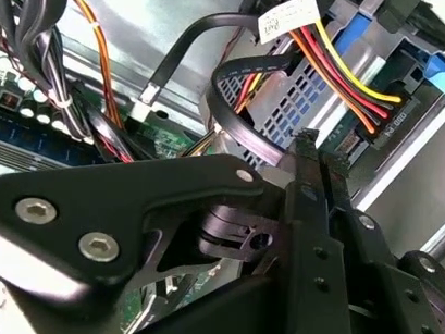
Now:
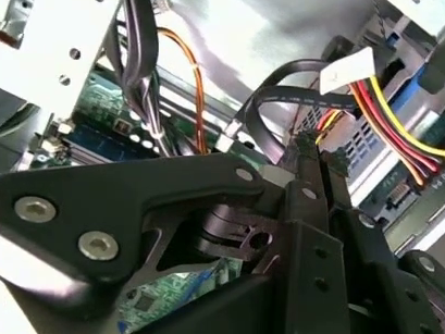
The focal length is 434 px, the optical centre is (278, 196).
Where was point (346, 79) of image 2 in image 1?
[288, 27]
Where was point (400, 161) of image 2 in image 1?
[350, 111]
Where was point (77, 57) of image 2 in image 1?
out of view
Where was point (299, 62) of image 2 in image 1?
[216, 16]
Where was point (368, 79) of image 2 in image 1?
[313, 25]
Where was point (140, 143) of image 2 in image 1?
[35, 118]
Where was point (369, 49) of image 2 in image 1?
out of view
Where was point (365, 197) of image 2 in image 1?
hidden
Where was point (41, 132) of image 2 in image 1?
out of view
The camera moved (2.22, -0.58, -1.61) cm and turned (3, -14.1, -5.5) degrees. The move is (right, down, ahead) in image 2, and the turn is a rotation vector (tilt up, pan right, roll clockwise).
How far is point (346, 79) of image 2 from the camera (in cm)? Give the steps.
Match in image 1: (288, 27)
Lens distortion: small
Without the rotation = (288, 27) rotated by (-3, 14.1, 5.5) degrees = (412, 53)
Shift in x = 412 - 346 = 66 px
Pixels from centre = 412 - 278 = 134 px
Depth = (focal length * move right - pixels from centre * move ahead) / shift = (434 * 2.22 - 134 * (-1.61)) / 66 = (963.48 - (-215.74)) / 66 = 1179.22 / 66 = 17.9 cm
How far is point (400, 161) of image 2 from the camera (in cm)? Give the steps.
Match in image 1: (350, 111)
Lens distortion: small
Without the rotation = (350, 111) rotated by (-3, 14.1, 5.5) degrees = (473, 142)
Shift in x = 473 - 400 = 73 px
Pixels from centre = 473 - 278 = 195 px
Depth = (focal length * move right - pixels from centre * move ahead) / shift = (434 * 2.22 - 195 * (-1.61)) / 73 = (963.48 - (-313.95)) / 73 = 1277.43 / 73 = 17.5 cm
